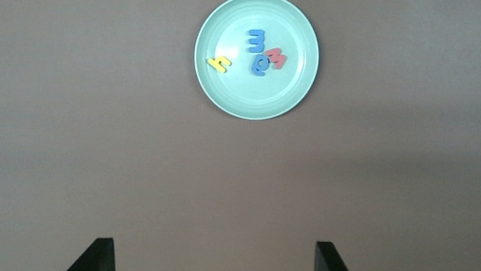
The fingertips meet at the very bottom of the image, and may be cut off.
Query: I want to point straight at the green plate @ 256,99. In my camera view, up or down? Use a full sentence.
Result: Seen from the hand camera, aiming at the green plate @ 256,99 calls for a shift up.
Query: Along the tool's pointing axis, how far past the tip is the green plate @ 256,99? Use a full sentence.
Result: Along the gripper's pointing direction, the green plate @ 256,99 lies ahead of the fingertips by 17 inches.
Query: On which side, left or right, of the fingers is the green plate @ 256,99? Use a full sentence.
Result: Relative to the gripper, the green plate @ 256,99 is on the right.
